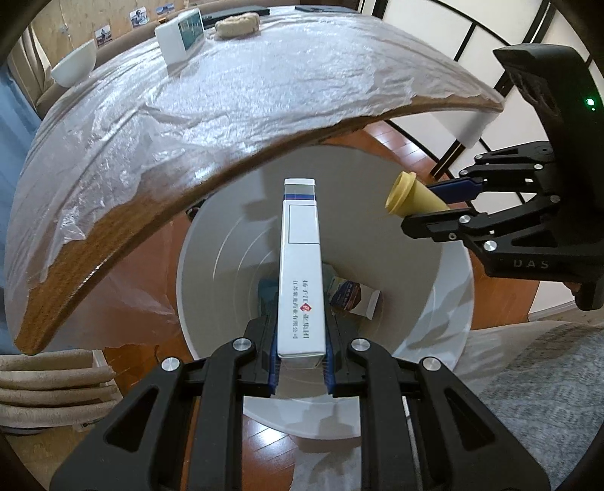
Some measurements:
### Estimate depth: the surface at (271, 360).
About 7.1 cm.

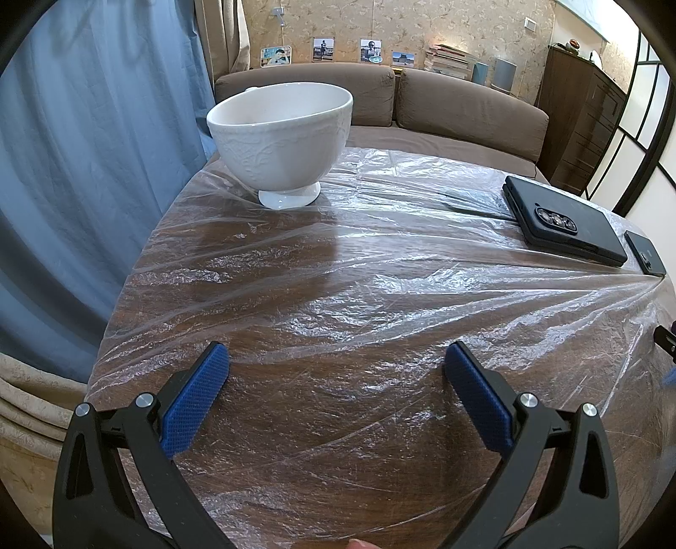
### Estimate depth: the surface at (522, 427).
About 4.8 cm.

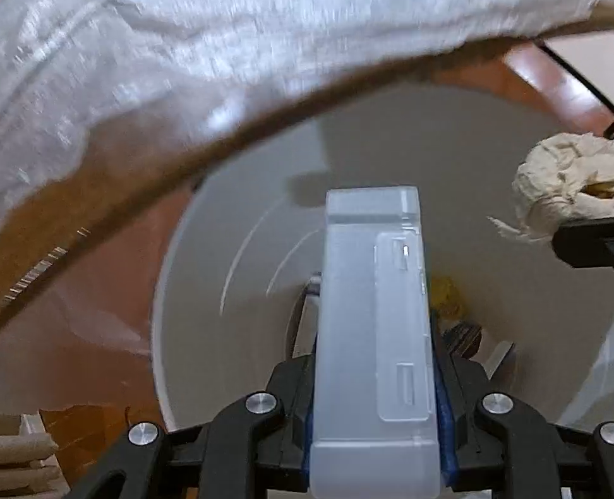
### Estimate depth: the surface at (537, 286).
About 24.6 cm.

